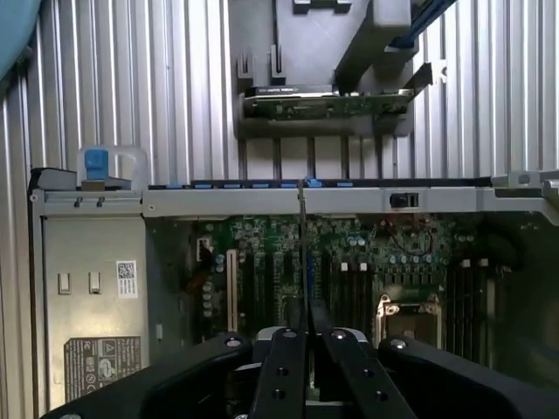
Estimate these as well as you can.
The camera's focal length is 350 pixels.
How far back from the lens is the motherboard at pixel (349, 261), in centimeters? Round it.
around 38 cm

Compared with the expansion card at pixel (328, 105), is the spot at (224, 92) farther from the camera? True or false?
true

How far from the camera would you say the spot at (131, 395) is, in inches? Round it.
around 3 in

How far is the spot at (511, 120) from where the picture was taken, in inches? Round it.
around 16 in

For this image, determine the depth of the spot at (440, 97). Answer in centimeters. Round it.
around 41 cm

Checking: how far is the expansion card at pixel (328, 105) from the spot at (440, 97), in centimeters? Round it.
around 17 cm

